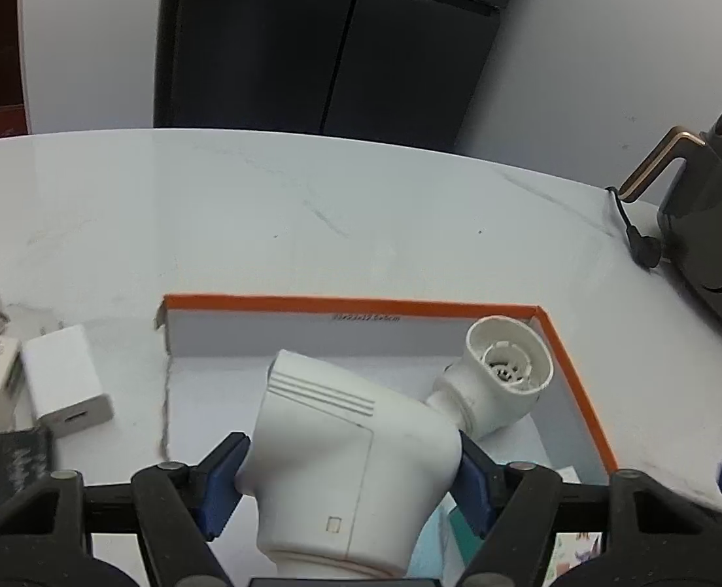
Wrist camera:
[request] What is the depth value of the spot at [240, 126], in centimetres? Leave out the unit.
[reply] 124.4
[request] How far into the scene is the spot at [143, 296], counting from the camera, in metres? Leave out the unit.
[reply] 0.295
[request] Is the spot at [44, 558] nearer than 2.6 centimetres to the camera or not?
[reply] nope
